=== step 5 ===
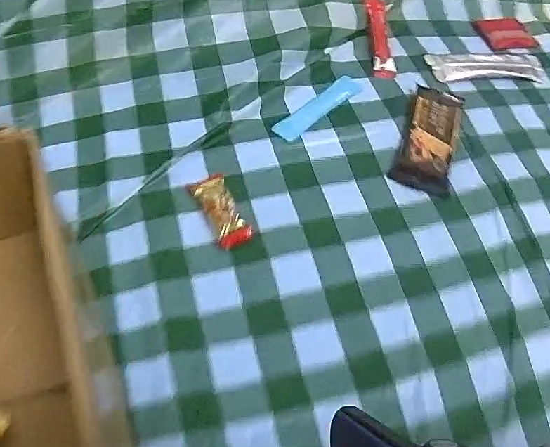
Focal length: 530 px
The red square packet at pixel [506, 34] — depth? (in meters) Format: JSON {"value_m": 0.556}
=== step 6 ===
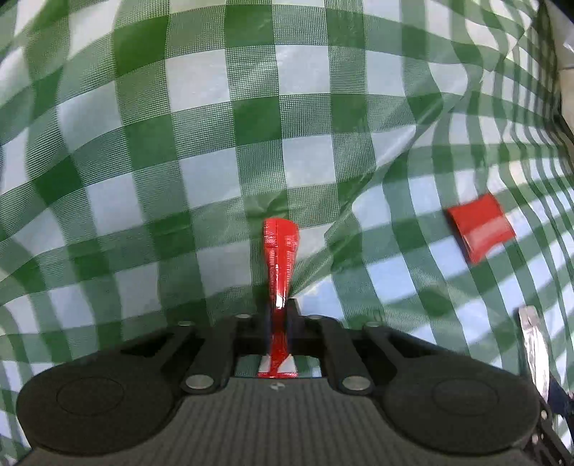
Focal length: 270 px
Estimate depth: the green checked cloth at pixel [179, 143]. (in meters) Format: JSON {"value_m": 0.130}
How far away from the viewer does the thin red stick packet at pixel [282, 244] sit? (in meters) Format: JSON {"value_m": 0.145}
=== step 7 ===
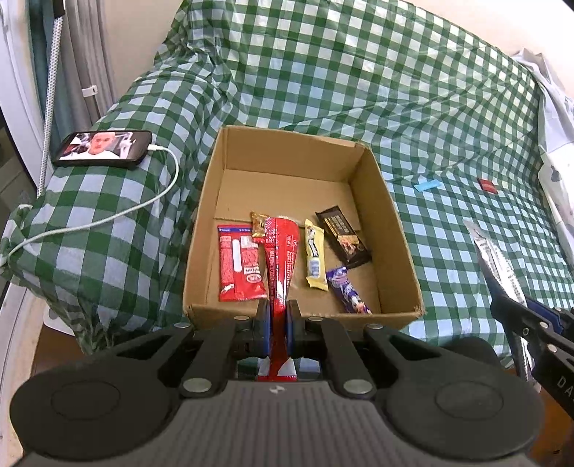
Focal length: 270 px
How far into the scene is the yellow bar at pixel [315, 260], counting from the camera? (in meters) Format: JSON {"value_m": 0.392}
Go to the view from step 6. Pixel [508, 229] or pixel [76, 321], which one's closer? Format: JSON {"value": "pixel [76, 321]"}
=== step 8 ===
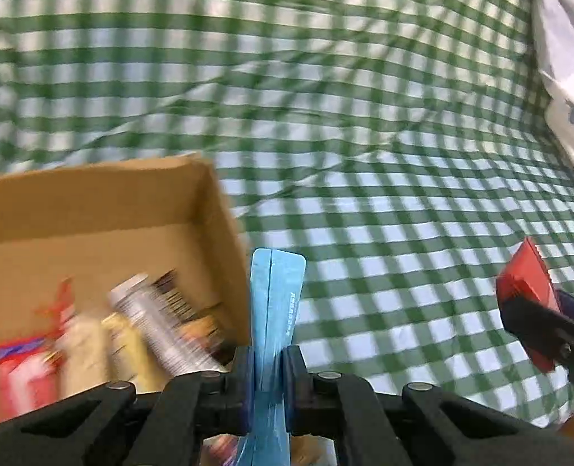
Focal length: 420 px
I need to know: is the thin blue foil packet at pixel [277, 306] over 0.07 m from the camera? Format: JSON {"value": true}
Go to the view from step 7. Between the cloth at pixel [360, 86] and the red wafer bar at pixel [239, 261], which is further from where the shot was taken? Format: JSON {"value": "cloth"}
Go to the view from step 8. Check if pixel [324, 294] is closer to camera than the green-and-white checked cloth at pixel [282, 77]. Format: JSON {"value": true}
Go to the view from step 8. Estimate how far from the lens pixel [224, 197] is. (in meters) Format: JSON {"value_m": 0.410}
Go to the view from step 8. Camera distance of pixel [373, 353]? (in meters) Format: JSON {"value_m": 0.455}
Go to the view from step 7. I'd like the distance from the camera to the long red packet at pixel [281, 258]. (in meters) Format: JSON {"value_m": 0.145}
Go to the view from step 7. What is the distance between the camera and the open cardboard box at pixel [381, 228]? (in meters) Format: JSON {"value_m": 0.409}
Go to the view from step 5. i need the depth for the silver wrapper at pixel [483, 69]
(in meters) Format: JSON {"value_m": 0.515}
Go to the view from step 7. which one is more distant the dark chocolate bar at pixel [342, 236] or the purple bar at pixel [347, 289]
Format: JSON {"value": "dark chocolate bar"}
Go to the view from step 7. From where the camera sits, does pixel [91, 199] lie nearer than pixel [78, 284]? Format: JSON {"value": false}
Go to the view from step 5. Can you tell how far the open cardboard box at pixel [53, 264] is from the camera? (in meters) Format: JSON {"value_m": 0.238}
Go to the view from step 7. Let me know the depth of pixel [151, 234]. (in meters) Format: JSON {"value_m": 0.343}
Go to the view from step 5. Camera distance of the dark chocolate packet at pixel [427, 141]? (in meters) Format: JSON {"value_m": 0.444}
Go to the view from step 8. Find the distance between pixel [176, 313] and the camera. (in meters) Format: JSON {"value_m": 0.394}
